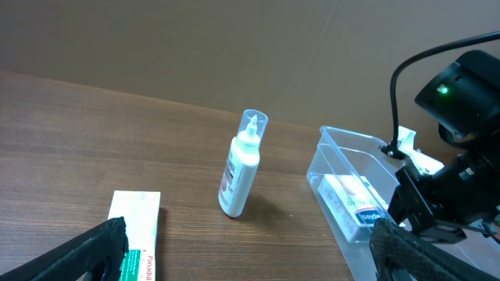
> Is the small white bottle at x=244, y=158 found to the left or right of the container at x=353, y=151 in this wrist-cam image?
left
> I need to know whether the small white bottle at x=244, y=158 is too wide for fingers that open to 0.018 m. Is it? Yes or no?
yes
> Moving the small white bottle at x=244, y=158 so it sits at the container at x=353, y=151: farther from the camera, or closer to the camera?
farther
